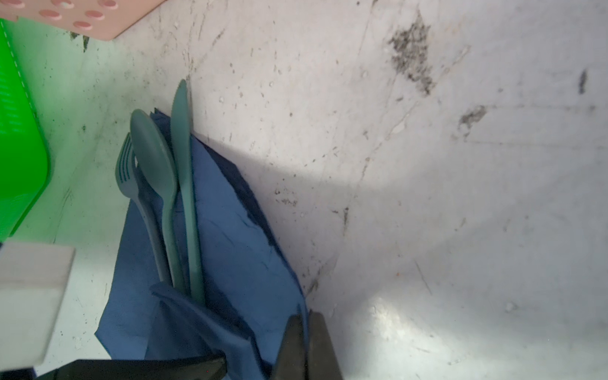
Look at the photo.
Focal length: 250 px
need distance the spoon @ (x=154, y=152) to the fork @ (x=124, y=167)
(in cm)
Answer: About 3.5 centimeters.
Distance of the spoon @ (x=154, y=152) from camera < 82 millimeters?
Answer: No
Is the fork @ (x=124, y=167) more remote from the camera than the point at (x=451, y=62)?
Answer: Yes
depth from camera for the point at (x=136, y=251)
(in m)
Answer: That's 0.192 meters.
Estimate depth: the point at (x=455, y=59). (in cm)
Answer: Its depth is about 9.5 centimeters.
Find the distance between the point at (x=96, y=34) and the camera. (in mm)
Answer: I'd estimate 170 millimeters.
